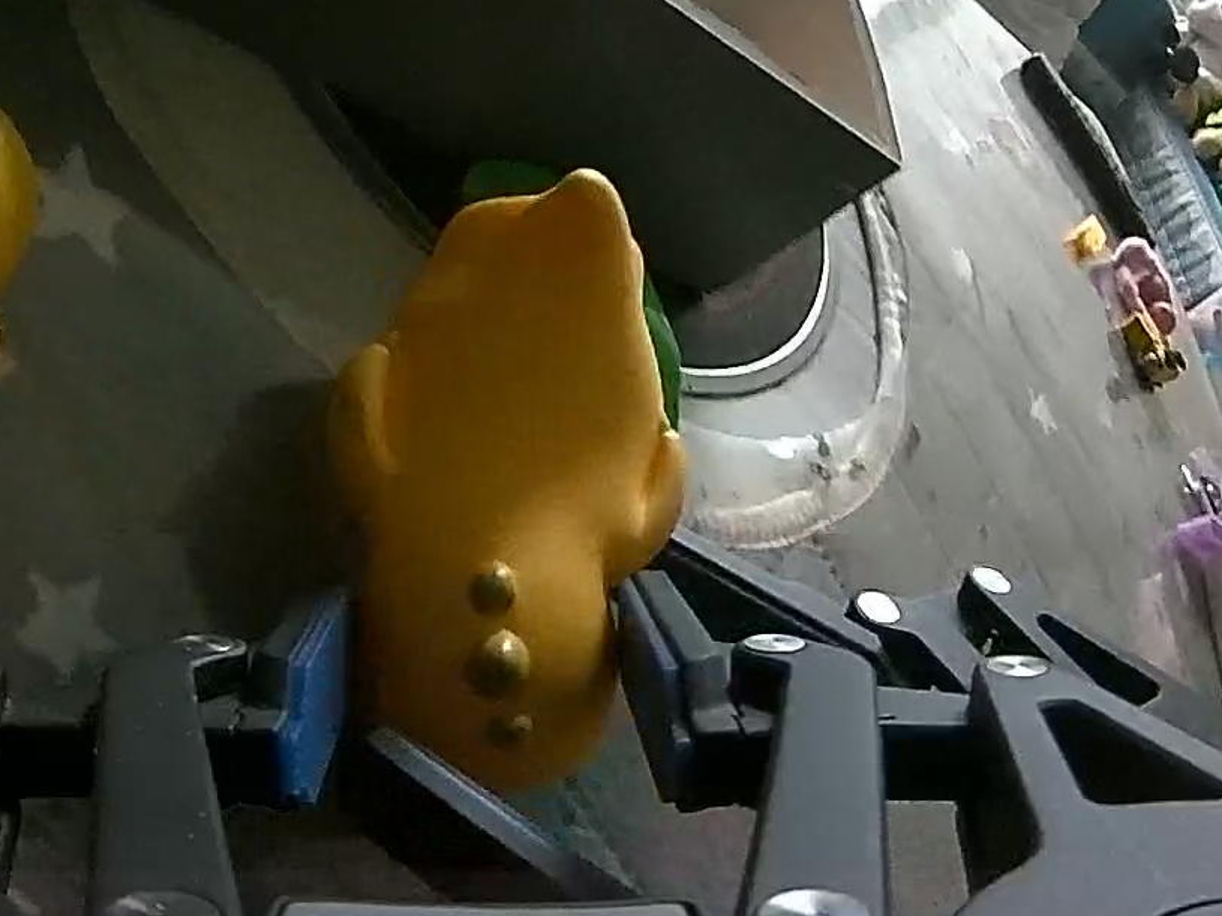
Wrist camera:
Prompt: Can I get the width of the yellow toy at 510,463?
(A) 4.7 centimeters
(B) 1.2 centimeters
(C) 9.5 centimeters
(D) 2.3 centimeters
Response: (A) 4.7 centimeters

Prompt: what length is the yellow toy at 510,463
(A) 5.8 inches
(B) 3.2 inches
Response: (B) 3.2 inches

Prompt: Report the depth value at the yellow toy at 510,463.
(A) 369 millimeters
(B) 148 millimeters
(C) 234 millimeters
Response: (B) 148 millimeters

